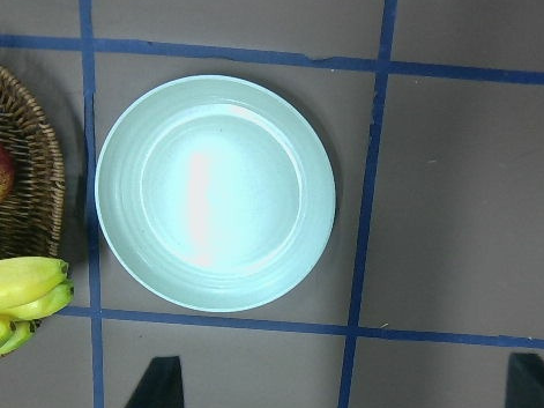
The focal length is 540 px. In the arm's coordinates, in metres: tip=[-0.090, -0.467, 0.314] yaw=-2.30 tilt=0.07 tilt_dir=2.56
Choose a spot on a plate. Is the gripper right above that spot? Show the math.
Plate: pixel (215, 178)
Going straight down, the gripper lands at: (323, 184)
Error right in the image ≈ -0.090 m
Error up in the image ≈ 0.004 m
Image right, in the arm's axes = (cos(yaw), sin(yaw)) = (cos(-2.30), sin(-2.30)) = (-0.666, -0.746)
Image up, in the arm's axes = (-sin(yaw), cos(yaw)) = (0.746, -0.666)
Move = error right × image right + error up × image up = -0.090 × (-0.666, -0.746) + 0.004 × (0.746, -0.666) = (0.063, 0.064) m
Target = tip + move = (-0.090, -0.467) + (0.063, 0.064) = (-0.027, -0.403) m
Length of the move = √(0.063² + 0.064²) = 0.090 m
Lined up (within 0.02 m)? 0.090 ≥ 0.02, so no
